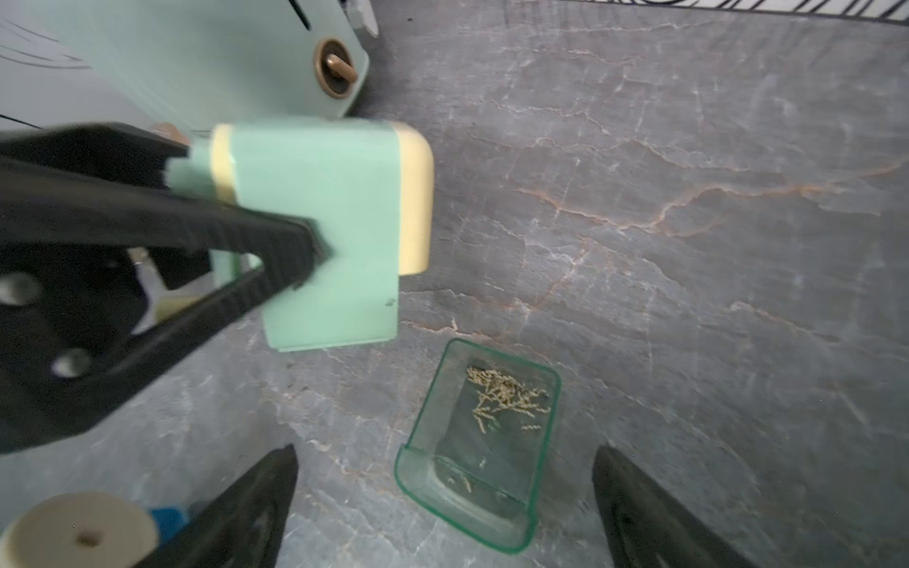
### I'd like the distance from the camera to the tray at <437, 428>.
0.160 m

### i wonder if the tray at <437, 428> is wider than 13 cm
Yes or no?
No

